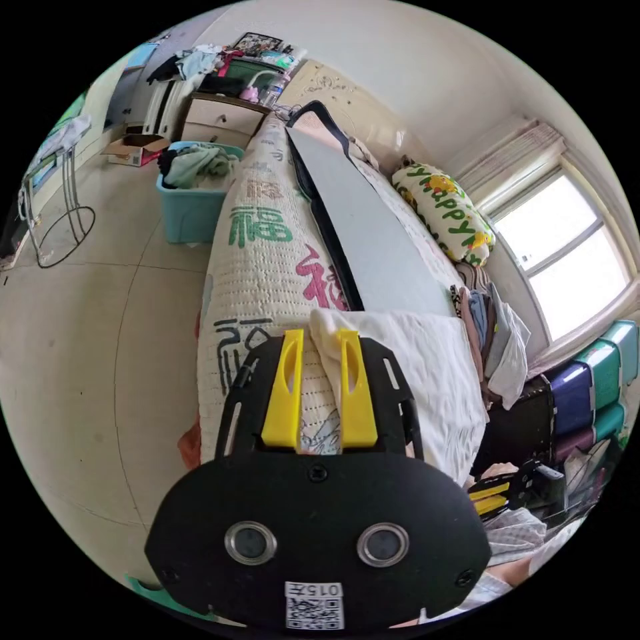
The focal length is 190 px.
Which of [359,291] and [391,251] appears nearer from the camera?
[359,291]

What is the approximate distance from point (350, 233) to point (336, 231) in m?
0.04

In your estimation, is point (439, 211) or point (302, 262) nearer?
point (302, 262)

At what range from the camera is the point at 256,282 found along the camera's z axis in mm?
205

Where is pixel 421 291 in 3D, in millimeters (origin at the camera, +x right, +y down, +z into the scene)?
(258, -90, 446)

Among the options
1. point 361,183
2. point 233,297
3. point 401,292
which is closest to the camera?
point 233,297

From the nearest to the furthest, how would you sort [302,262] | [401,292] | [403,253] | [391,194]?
1. [302,262]
2. [401,292]
3. [403,253]
4. [391,194]

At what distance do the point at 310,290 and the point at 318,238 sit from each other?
0.428 feet

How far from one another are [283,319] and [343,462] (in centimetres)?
16.6

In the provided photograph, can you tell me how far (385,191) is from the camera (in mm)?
1018

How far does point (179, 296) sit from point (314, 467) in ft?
2.48

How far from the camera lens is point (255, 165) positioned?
351 millimetres

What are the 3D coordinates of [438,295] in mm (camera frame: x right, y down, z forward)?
(376, -99, 537)

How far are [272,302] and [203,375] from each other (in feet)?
0.35

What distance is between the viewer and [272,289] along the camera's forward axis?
209mm

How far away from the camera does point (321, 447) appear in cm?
15.4

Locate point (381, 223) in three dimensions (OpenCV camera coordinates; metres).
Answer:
(0.185, -0.325, 0.522)

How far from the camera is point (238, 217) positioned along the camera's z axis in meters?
0.25

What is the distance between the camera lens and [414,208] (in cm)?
137.9

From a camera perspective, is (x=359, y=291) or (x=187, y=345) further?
(x=187, y=345)

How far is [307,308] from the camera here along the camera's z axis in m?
0.22

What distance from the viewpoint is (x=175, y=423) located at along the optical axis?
408mm

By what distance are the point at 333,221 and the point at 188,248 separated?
2.256 ft
